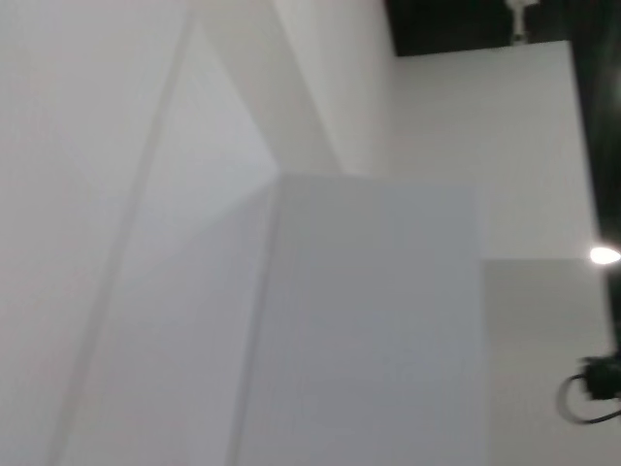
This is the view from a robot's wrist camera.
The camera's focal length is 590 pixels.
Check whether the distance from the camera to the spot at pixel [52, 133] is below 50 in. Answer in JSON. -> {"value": true}
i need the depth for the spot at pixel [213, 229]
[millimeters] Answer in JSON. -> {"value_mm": 916}
